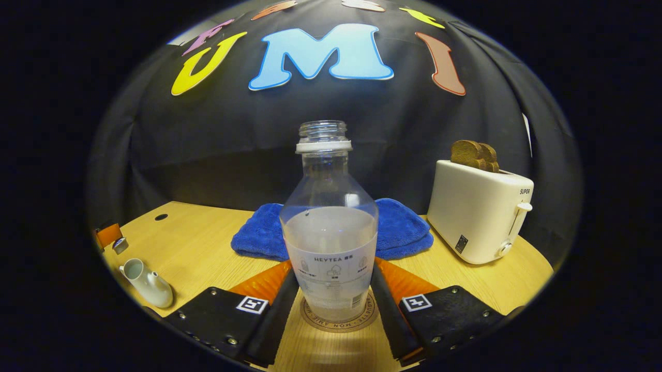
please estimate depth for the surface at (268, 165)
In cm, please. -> 36.1
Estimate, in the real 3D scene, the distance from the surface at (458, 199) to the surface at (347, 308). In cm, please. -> 25.0
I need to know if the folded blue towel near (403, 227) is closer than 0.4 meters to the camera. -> yes
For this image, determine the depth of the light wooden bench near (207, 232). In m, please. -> 0.283
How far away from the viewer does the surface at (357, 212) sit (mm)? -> 86
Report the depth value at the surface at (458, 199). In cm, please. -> 21.9
